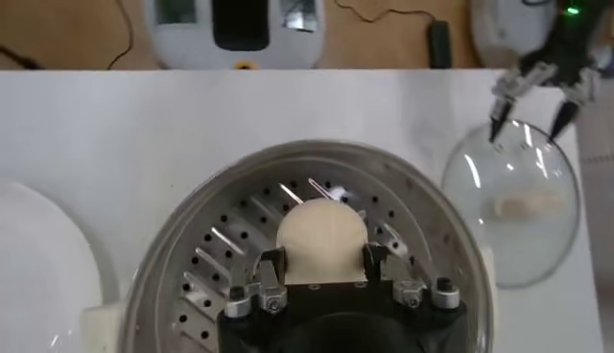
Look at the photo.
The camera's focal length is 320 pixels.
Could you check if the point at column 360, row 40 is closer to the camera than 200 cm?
Yep
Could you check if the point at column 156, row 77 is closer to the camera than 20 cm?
Nope
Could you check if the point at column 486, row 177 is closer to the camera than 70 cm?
Yep
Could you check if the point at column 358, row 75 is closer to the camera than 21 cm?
Nope
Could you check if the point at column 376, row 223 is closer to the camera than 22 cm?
Nope
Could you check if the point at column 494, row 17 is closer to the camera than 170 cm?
Yep
